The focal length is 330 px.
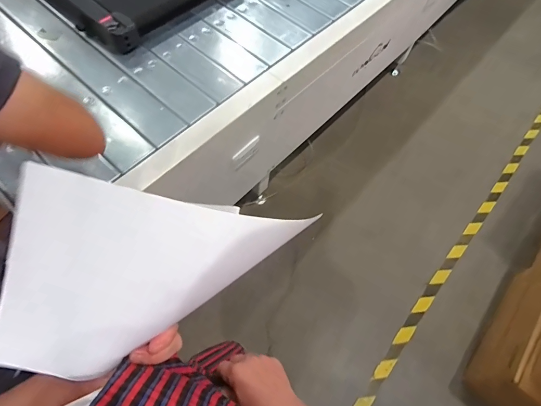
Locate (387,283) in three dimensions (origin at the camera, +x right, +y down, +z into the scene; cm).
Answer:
(51.5, 35.6, 145.2)

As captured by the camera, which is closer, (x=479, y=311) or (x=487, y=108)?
(x=479, y=311)

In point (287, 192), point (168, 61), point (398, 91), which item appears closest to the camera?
point (168, 61)

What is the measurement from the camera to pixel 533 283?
4.227 ft

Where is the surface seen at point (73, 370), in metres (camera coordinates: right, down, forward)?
(-0.168, 0.142, 0.277)

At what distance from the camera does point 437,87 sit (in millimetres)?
2134

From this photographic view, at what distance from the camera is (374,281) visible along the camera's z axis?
56.69 inches

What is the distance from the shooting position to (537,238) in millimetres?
1655

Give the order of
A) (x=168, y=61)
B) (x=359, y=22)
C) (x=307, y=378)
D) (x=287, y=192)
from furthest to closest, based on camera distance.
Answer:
(x=287, y=192) > (x=307, y=378) > (x=359, y=22) > (x=168, y=61)

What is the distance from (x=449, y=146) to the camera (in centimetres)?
186.2

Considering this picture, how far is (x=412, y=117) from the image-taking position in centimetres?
193.7

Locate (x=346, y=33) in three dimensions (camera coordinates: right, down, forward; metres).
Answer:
(0.242, -0.539, 1.048)

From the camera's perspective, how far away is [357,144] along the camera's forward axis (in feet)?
5.496

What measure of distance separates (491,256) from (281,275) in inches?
38.83

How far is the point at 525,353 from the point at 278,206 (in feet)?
3.443

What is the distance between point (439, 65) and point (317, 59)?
1700mm

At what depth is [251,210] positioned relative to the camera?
1.567 m

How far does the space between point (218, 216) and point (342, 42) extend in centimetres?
100.0

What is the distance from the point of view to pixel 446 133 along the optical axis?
6.300 ft

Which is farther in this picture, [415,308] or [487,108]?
[487,108]

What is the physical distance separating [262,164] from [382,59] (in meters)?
0.855

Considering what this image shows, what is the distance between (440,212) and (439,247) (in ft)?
0.624

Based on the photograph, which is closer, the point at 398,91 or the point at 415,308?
the point at 415,308
